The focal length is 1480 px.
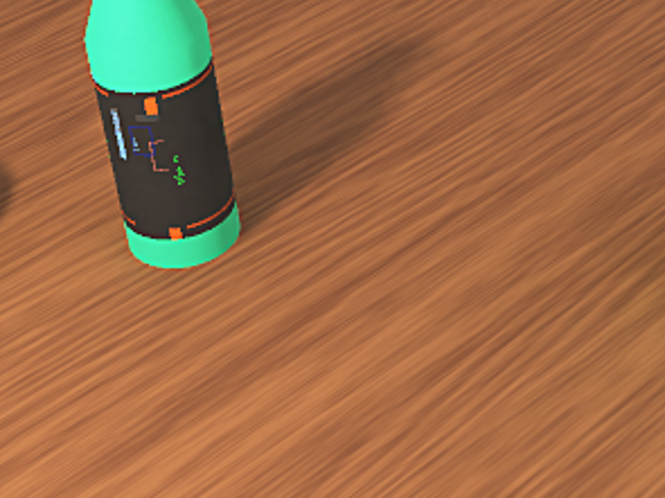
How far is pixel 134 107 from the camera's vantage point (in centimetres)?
57.5

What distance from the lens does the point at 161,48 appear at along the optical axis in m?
0.56

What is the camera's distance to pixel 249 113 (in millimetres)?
717

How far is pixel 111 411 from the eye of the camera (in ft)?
1.83

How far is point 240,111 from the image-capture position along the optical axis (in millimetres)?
719

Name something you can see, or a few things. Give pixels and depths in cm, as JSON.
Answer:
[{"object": "bottle", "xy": [158, 98], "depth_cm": 57.3}]

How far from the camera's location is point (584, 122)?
0.68 metres

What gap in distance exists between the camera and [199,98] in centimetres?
58.3

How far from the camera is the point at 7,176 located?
27.28 inches
